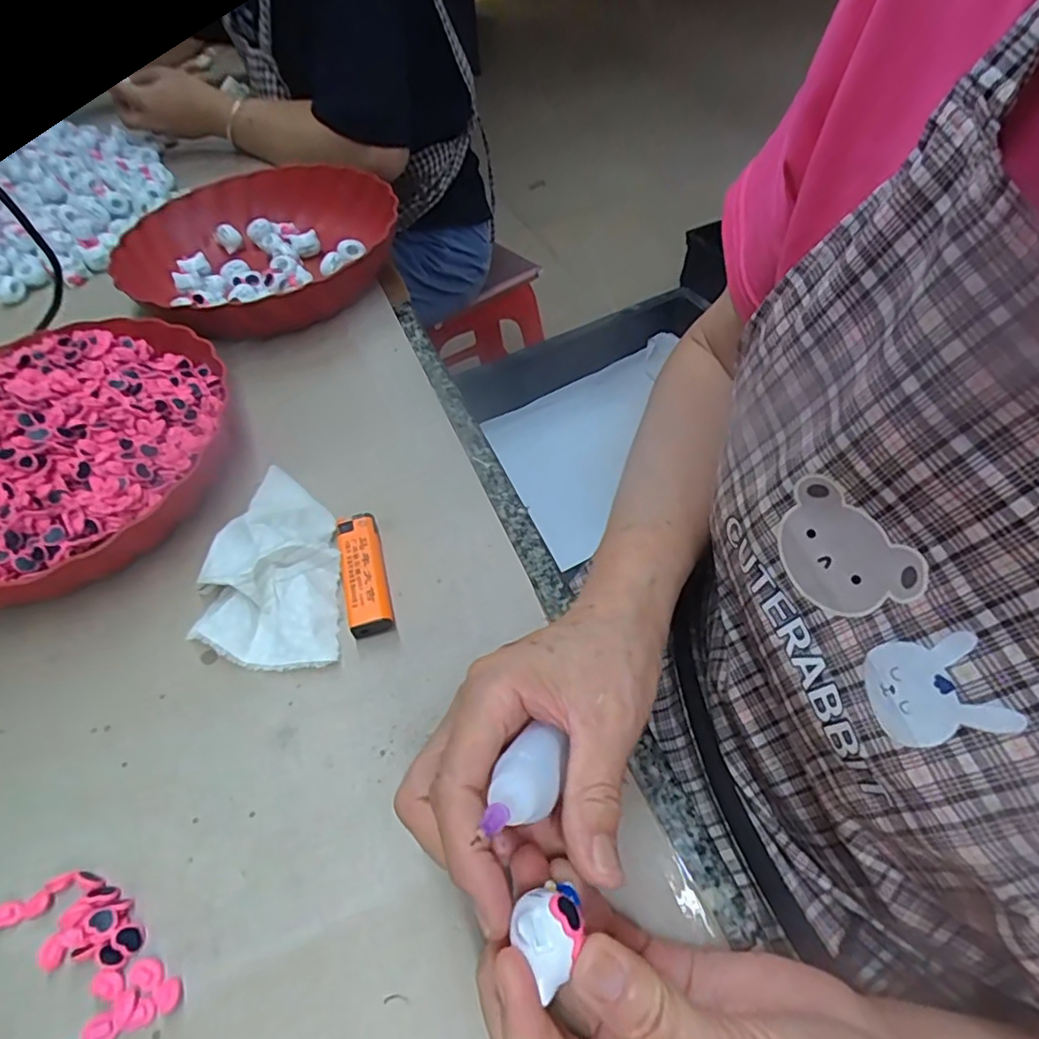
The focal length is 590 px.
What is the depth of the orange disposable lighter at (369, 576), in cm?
34.8
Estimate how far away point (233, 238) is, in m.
0.511
